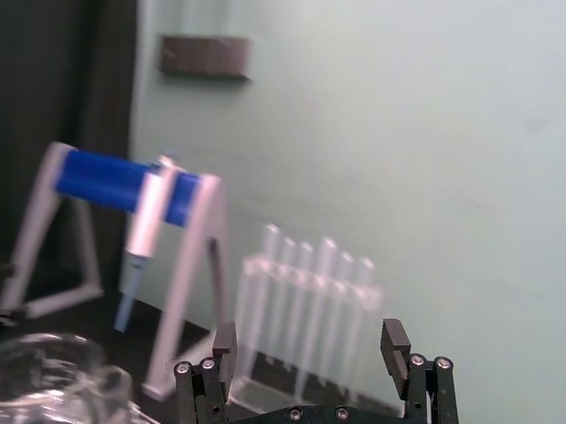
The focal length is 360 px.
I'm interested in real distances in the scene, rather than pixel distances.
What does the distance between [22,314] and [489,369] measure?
799mm

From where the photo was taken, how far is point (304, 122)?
814 millimetres

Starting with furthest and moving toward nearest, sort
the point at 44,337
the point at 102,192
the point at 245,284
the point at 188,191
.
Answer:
the point at 102,192 > the point at 188,191 > the point at 245,284 > the point at 44,337

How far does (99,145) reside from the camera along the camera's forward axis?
944 millimetres

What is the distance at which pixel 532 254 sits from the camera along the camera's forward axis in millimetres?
656

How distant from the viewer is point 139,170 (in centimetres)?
49.8

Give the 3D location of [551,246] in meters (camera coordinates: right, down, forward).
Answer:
(0.483, 0.062, 0.640)

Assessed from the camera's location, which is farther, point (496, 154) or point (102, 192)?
point (496, 154)

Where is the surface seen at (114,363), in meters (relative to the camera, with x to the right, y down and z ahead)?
(-0.235, 0.211, 0.497)

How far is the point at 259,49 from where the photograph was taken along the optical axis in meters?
0.838

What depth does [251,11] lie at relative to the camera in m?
0.834

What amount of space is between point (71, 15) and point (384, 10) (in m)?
0.692

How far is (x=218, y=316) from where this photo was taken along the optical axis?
55.8cm

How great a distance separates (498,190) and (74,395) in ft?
2.326

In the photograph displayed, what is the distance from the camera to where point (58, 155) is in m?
0.549

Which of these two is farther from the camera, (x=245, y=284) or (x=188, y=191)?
(x=188, y=191)

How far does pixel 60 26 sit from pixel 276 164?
0.573m

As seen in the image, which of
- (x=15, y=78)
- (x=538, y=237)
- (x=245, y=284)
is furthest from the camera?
(x=15, y=78)

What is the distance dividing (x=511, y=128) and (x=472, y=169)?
0.313 feet

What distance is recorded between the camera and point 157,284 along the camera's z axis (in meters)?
1.081

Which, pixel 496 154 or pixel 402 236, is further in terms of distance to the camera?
pixel 402 236

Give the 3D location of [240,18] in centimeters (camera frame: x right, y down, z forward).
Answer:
(-10.1, -45.8, 84.8)

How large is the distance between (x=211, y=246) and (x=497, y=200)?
0.534 m
